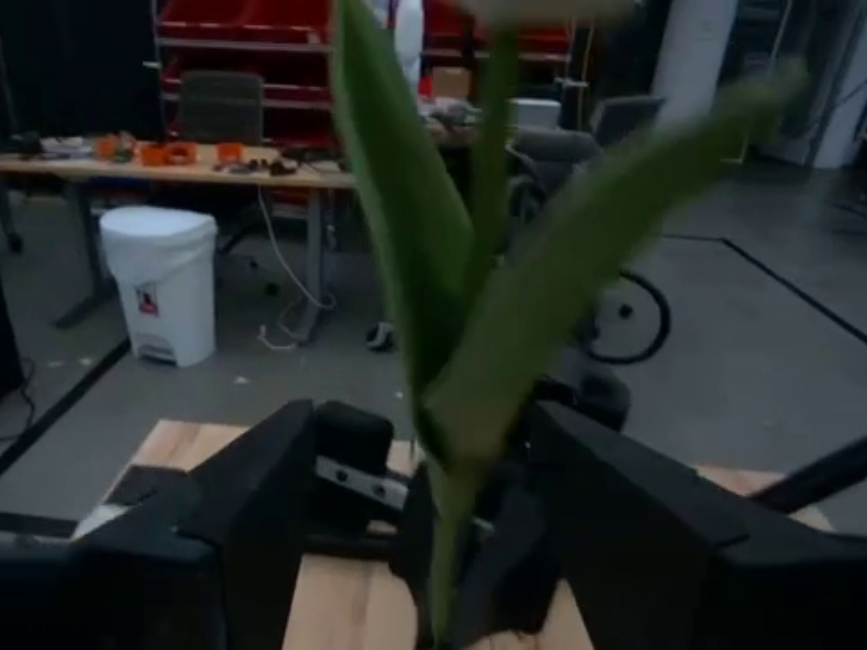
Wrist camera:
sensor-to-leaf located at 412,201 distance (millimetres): 81
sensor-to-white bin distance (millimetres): 2219
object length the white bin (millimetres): 633
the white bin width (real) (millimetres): 360
